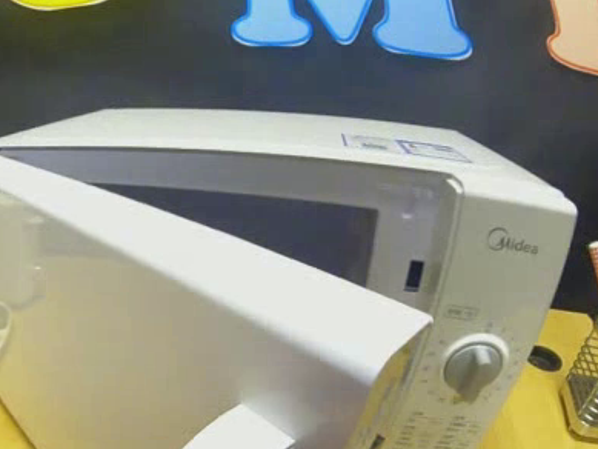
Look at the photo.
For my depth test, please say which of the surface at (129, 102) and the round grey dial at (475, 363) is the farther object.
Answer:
the surface at (129, 102)
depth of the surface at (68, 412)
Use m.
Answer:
0.223 meters
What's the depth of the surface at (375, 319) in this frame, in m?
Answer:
0.126 meters
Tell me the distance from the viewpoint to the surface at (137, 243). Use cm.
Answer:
15.9 centimeters
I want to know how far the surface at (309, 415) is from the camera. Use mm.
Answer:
119 millimeters
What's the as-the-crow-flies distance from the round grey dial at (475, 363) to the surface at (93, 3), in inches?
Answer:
29.6 inches
